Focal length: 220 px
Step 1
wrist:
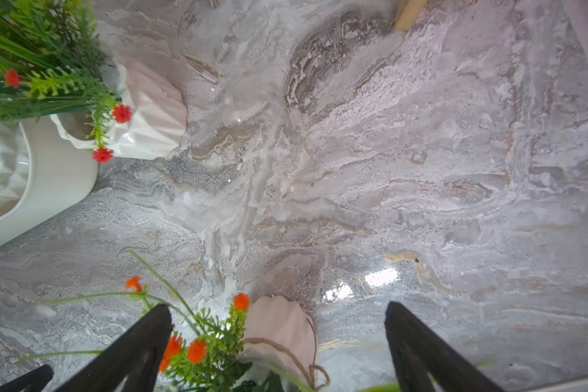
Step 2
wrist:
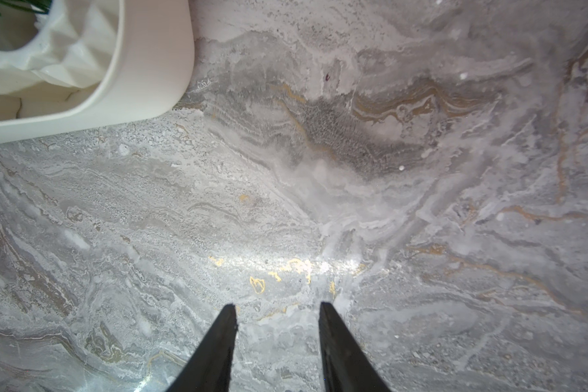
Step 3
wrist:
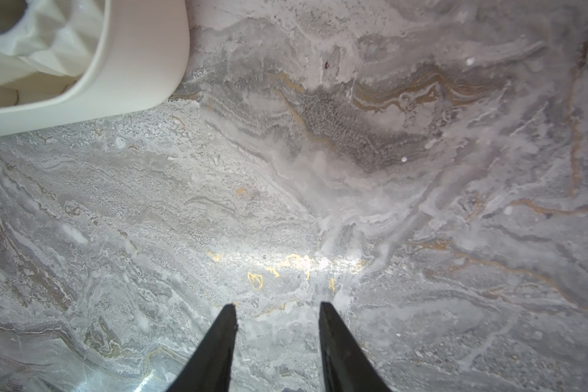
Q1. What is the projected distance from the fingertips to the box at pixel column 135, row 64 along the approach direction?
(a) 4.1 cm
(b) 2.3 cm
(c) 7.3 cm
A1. (c)

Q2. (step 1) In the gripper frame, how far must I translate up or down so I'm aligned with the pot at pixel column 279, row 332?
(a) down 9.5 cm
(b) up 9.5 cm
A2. (a)

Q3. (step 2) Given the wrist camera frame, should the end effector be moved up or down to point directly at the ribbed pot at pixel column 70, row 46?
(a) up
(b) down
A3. (a)

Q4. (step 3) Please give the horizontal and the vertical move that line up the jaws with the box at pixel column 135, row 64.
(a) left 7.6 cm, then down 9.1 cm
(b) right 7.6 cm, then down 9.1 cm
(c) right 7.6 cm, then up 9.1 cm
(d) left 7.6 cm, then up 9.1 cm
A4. (d)

